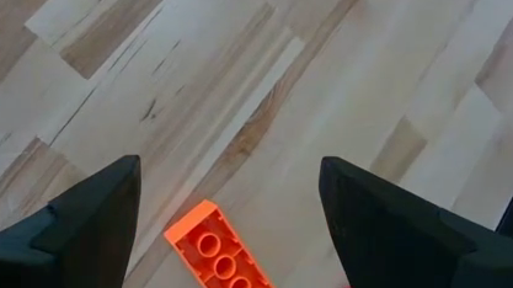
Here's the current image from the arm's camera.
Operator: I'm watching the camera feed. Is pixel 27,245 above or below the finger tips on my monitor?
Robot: Below.
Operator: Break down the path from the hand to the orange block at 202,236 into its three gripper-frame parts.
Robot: Left 0.9 cm, down 8.4 cm, forward 8.2 cm.
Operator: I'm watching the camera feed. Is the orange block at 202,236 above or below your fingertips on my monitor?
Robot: Below.
